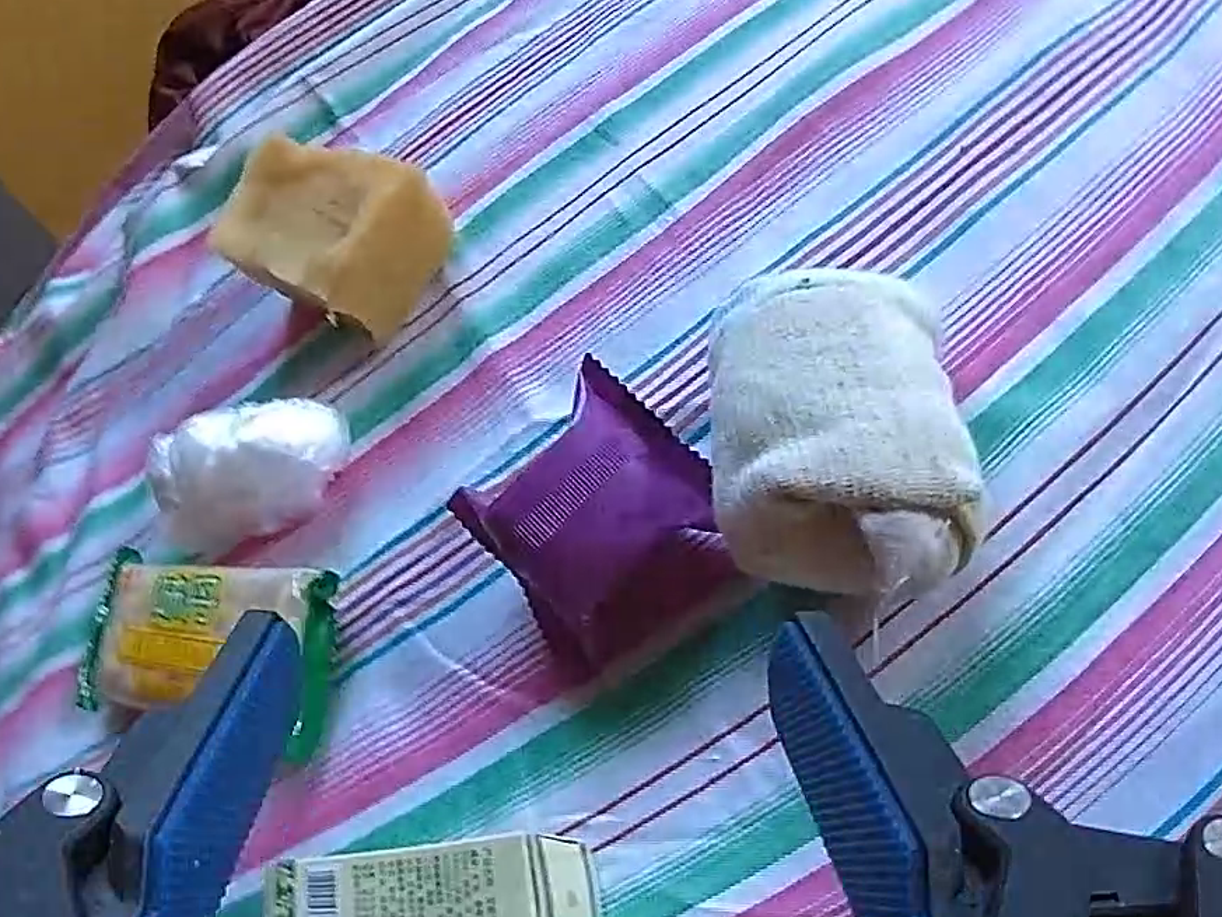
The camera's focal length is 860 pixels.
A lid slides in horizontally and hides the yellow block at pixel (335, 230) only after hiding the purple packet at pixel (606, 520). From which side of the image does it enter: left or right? Right
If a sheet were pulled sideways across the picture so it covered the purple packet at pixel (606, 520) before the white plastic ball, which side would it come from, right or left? Right
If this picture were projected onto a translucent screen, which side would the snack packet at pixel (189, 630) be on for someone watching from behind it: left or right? Right
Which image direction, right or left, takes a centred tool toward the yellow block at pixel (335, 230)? Left
